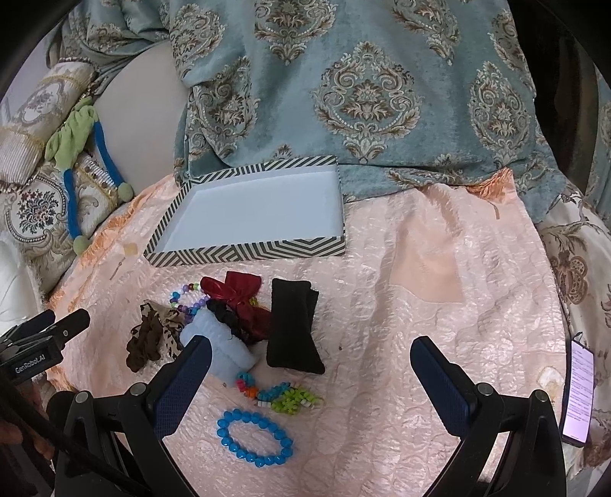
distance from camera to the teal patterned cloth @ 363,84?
13.5 inches.
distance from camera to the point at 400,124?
14.3 inches.
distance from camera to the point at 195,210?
17.2 inches.
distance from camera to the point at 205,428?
7.0 inches.
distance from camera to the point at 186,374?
3.1 inches.
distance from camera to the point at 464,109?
11.8 inches.
